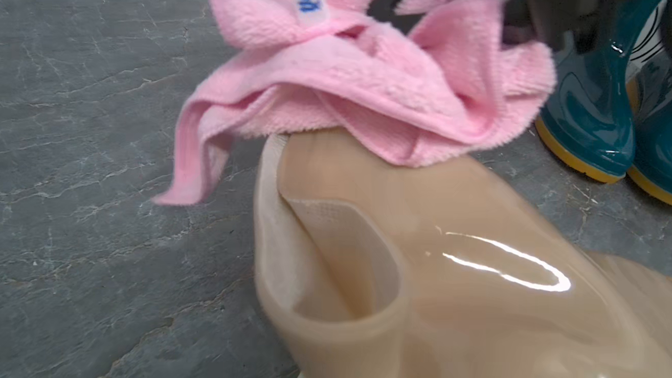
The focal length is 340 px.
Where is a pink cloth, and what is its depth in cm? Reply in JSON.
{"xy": [430, 95], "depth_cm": 13.7}
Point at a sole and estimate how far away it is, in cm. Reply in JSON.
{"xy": [567, 157], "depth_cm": 33.4}
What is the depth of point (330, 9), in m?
0.152
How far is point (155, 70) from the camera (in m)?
0.297
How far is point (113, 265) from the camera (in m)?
0.192
